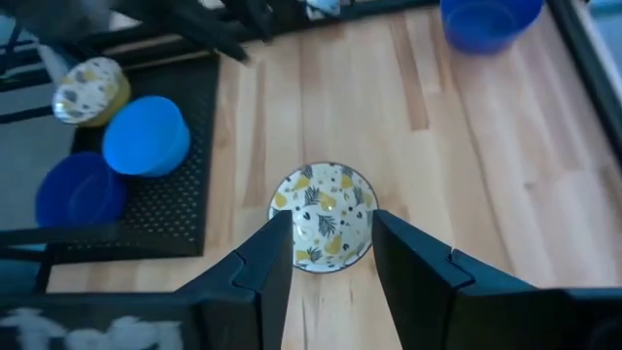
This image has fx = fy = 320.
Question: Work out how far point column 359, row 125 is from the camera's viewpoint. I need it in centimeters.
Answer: around 42.6 cm

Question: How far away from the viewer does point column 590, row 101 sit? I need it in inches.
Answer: around 14.7 in

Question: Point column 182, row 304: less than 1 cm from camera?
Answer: no

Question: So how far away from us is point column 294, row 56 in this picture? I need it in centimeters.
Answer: around 49.2 cm

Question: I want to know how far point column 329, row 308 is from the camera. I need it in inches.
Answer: around 13.9 in

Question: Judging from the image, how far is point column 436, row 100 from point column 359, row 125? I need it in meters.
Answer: around 0.107 m

